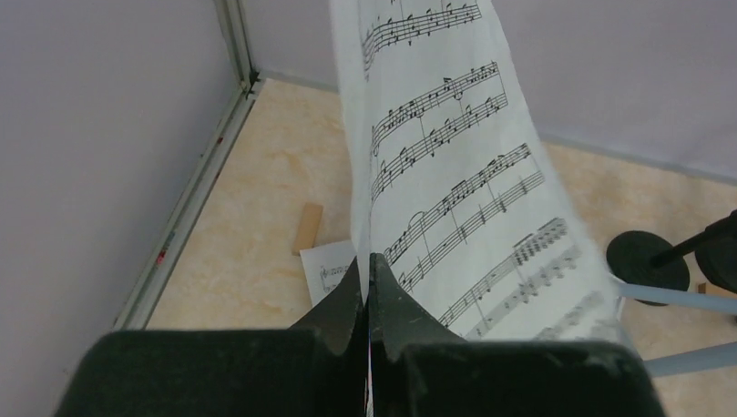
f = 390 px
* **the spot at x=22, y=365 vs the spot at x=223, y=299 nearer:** the spot at x=22, y=365
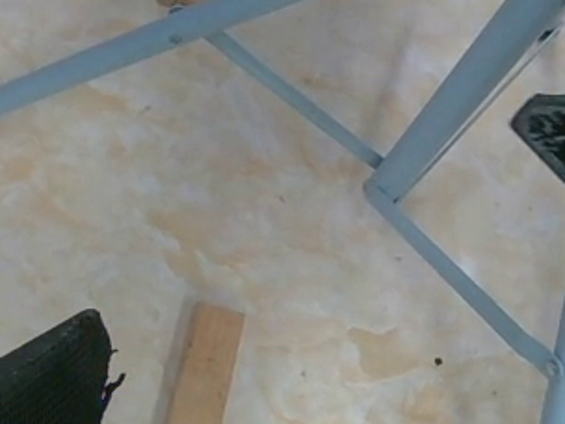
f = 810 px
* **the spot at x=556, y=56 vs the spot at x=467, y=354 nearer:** the spot at x=467, y=354
